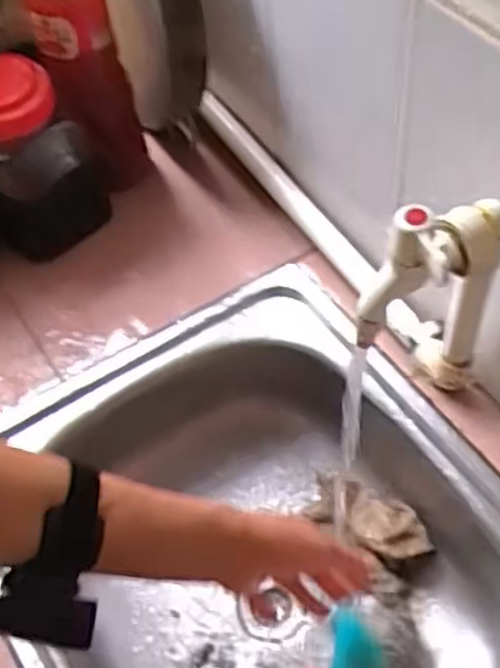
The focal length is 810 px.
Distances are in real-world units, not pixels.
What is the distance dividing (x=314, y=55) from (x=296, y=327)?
9.65 inches

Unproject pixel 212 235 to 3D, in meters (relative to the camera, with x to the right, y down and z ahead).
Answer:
(-0.039, -0.103, 0.882)

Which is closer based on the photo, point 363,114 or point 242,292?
point 363,114

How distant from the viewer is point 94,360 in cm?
78.3

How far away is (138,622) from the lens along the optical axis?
0.739 metres

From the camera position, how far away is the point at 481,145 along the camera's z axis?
592 millimetres

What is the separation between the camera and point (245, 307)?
0.810m

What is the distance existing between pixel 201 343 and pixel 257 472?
0.150m

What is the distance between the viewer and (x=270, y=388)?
82.1cm

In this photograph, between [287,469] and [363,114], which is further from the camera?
[287,469]

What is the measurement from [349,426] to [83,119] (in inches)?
16.96

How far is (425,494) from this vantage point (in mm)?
783

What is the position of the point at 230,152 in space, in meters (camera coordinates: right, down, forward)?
(-0.021, -0.202, 0.943)

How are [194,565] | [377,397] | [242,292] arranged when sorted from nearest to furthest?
[194,565] → [377,397] → [242,292]

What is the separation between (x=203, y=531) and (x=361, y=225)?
0.407 meters

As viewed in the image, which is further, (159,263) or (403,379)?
(159,263)

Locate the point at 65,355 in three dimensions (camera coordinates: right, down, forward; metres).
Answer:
(-0.176, 0.023, 0.788)

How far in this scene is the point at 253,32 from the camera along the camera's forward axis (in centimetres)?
81.4

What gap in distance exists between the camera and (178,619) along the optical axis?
2.417ft

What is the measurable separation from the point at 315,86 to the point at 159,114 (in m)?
0.245

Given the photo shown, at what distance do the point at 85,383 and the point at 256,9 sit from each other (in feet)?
1.252

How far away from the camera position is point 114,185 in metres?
0.900

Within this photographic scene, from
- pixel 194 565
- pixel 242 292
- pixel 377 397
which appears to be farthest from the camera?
pixel 242 292
